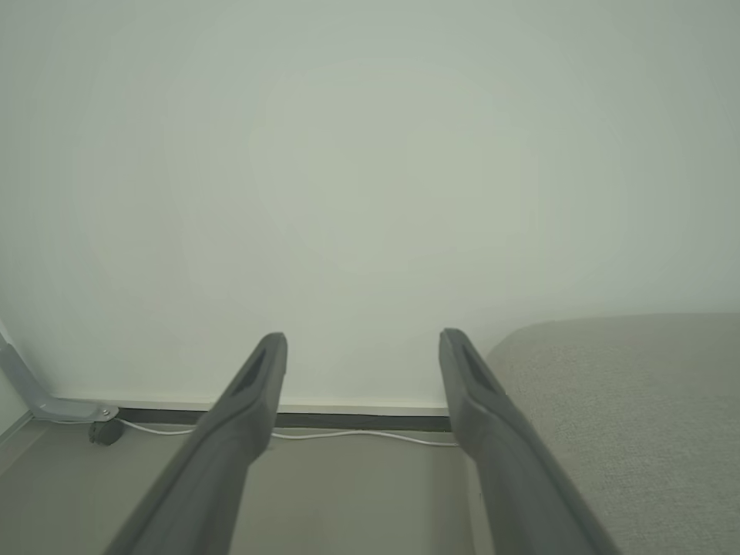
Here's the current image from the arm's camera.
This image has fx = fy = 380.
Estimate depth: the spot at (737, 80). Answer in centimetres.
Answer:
The spot at (737, 80) has a depth from the camera of 47.0 cm.
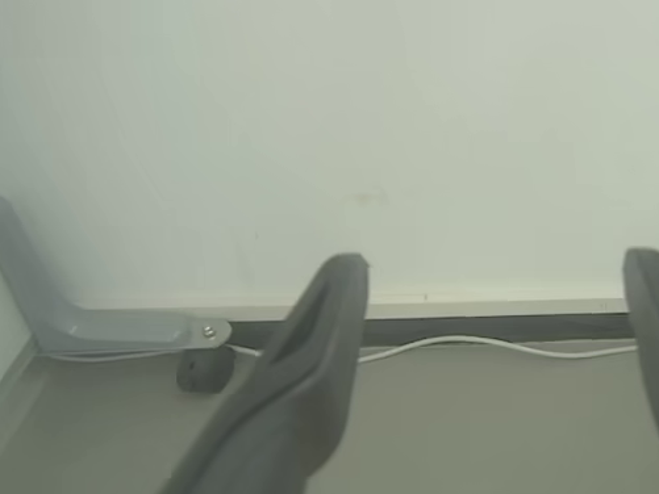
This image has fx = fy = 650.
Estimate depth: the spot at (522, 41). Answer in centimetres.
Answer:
The spot at (522, 41) has a depth from the camera of 57.0 cm.
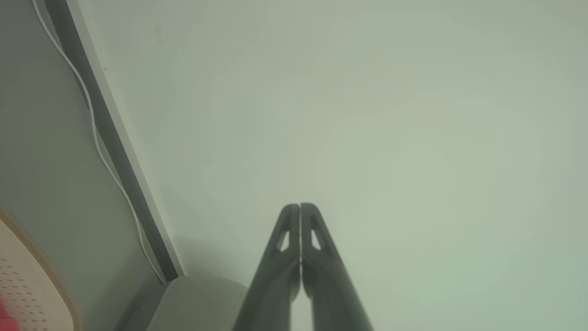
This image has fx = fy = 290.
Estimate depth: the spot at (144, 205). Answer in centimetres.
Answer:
The spot at (144, 205) has a depth from the camera of 81.0 cm.
